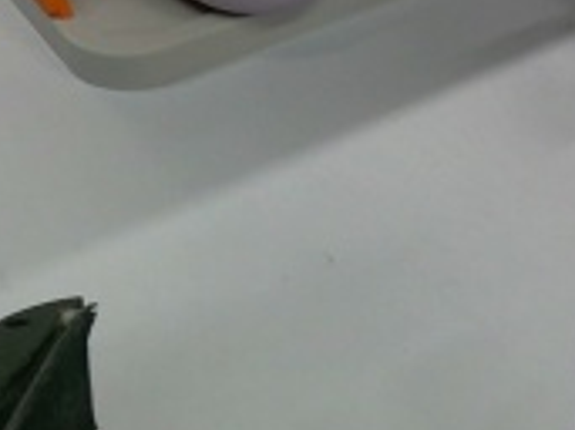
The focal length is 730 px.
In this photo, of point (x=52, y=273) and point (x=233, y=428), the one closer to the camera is point (x=233, y=428).
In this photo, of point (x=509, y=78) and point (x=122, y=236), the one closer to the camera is point (x=122, y=236).
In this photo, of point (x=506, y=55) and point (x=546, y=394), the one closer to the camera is point (x=546, y=394).
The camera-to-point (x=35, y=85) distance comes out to 22.4 cm.
